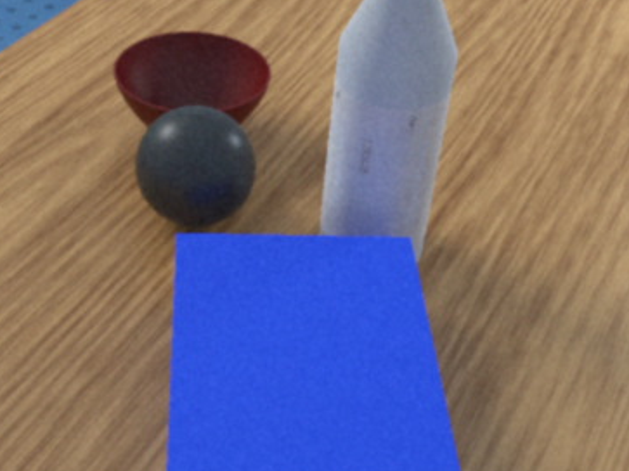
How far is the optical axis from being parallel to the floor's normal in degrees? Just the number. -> 51
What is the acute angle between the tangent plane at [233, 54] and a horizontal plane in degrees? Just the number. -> 69
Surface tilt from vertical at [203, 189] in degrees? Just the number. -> 14
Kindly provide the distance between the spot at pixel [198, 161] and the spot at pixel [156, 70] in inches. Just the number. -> 6
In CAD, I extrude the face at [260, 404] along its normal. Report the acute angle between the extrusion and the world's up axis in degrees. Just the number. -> 0
